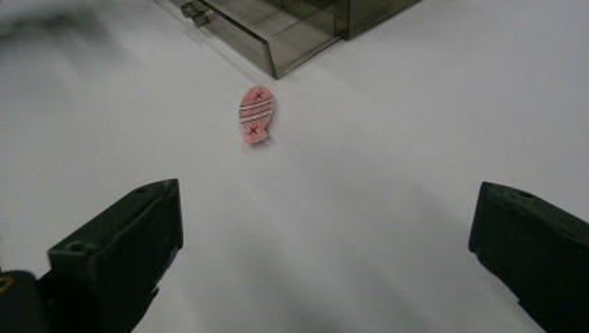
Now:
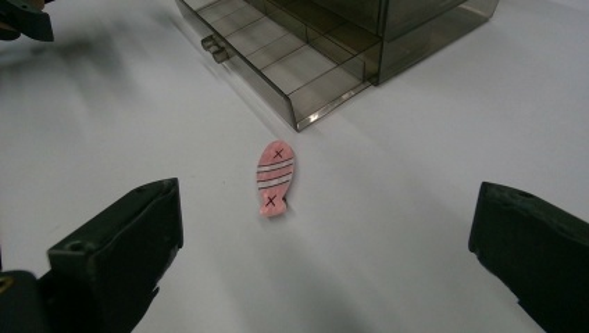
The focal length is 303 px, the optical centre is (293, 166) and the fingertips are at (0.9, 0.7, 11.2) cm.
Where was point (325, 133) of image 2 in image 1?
[302, 79]
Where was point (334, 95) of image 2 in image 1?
[308, 48]
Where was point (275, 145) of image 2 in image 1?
[255, 89]
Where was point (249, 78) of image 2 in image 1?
[228, 39]
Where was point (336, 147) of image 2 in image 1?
[312, 89]
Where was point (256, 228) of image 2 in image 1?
[240, 155]
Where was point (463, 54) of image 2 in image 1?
[424, 14]
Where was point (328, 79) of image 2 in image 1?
[303, 36]
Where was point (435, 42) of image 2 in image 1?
[398, 3]
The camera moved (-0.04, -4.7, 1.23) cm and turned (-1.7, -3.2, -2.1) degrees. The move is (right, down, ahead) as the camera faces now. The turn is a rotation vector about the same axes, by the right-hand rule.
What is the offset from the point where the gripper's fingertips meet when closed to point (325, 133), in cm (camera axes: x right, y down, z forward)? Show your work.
Match in image 1: (302, 79)
Lens distortion: small
Corrected for the turn = (302, 79) rotated by (1.7, 3.2, 2.1) degrees = (323, 70)
Disparity in y = 70 - 133 = -63 px
Pixels from centre = 70 - 166 = -96 px
Depth = (focal length · move down - pixels from centre · move ahead) / disparity = (303 · (-4.7) - (-96) · 1.23) / (-63) = (-1424.1 - (-118.08)) / (-63) = -1306.02 / (-63) = 20.7 cm
Right of the camera = (x - centre x) · depth / focal length = (325 - 293) · 20.7 / 303 = 2.2 cm
Down from the camera = (y - centre y) · depth / focal length = (133 - 166) · 20.7 / 303 = -2.3 cm
From the fingertips = (right, down, depth) - fingertips = (2.2, -2.3, 20.7) - (0.9, 0.7, 11.2) = (1.3, -3.0, 9.5) cm
Would the fingertips close on that exact spot? no
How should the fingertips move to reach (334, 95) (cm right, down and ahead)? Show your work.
Match in image 1: (308, 48)
Lens distortion: small
Corrected for the turn = (308, 48) rotated by (1.7, 3.2, 2.1) degrees = (330, 38)
Disparity in y = 38 - 95 = -57 px
Pixels from centre = 38 - 166 = -128 px
Depth = (focal length · move down - pixels from centre · move ahead) / disparity = (303 · (-4.7) - (-128) · 1.23) / (-57) = (-1424.1 - (-157.44)) / (-57) = -1266.66 / (-57) = 22.2 cm
Right of the camera = (x - centre x) · depth / focal length = (334 - 293) · 22.2 / 303 = 3.0 cm
Down from the camera = (y - centre y) · depth / focal length = (95 - 166) · 22.2 / 303 = -5.2 cm
From the fingertips = (right, down, depth) - fingertips = (3.0, -5.2, 22.2) - (0.9, 0.7, 11.2) = (2.1, -5.9, 11.0) cm
Would the fingertips close on that exact spot? no
